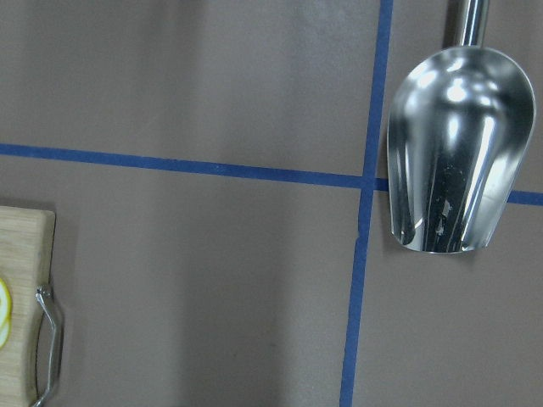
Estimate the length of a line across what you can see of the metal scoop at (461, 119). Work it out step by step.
Actual size ~ 14.8 cm
Opposite edges: (417, 250), (485, 48)
Size in the image = sqrt((485 - 417)**2 + (250 - 48)**2) = 213 px
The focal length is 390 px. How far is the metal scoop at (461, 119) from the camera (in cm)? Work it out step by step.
Distance from the camera = focal length * actual size / size in the image = 390 * 14.8 / 213 = 27.1 cm
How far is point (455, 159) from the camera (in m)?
0.28
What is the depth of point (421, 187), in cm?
29.1
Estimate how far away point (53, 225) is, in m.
0.34
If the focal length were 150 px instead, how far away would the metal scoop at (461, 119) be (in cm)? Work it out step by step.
Distance from the camera = focal length * actual size / size in the image = 150 * 14.8 / 213 = 10.4 cm
